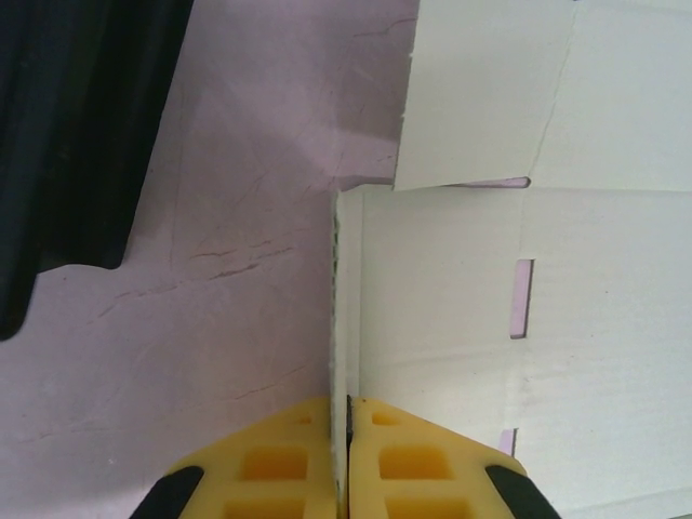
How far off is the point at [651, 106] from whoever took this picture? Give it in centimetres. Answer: About 10.1 cm
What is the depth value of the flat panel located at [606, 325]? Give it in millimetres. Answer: About 111 mm
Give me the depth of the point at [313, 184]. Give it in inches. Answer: About 3.5 in
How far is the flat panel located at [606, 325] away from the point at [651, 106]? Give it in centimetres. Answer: About 5.6 cm
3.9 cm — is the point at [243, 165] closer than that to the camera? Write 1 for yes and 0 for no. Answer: 0
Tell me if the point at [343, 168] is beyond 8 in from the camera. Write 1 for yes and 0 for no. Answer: 0
